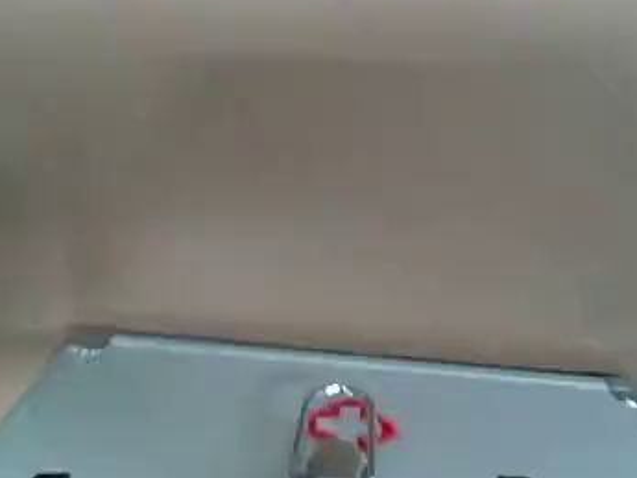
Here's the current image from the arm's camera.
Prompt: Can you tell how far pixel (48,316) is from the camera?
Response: Maybe 31.2 cm.

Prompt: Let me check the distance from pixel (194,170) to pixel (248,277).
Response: About 4.9 cm.

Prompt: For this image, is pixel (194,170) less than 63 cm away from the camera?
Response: yes

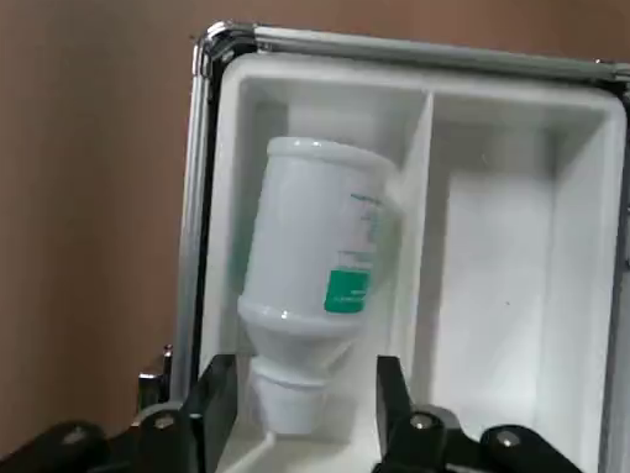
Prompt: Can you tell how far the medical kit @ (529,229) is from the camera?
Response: Maybe 19.8 cm.

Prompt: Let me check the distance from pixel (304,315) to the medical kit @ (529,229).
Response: About 10.7 cm.

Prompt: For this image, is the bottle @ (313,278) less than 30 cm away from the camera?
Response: yes

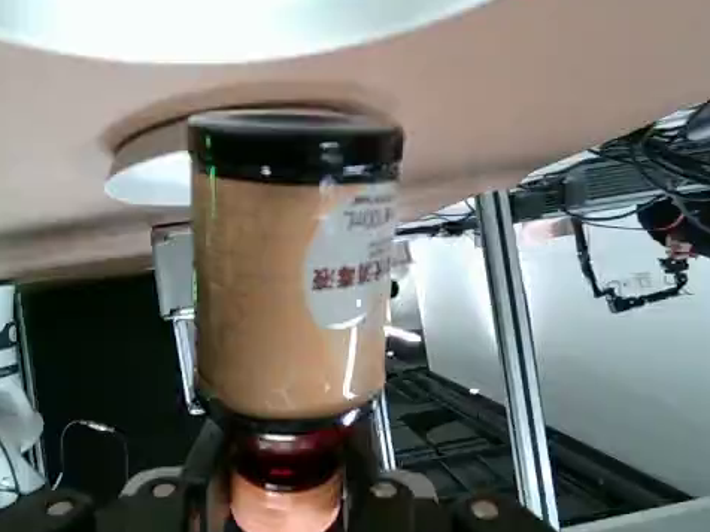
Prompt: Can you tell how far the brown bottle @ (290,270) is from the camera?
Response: Maybe 11.0 cm.

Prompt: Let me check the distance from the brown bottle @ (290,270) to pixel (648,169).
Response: About 61.7 cm.

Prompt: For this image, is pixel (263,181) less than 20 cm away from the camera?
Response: yes

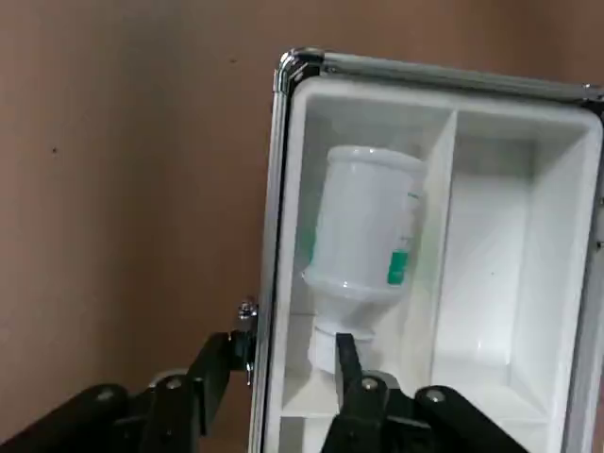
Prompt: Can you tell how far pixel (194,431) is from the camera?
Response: Maybe 9.3 cm.

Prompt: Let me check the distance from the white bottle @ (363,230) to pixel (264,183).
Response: About 13.0 cm.

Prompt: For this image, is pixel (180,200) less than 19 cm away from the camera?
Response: no

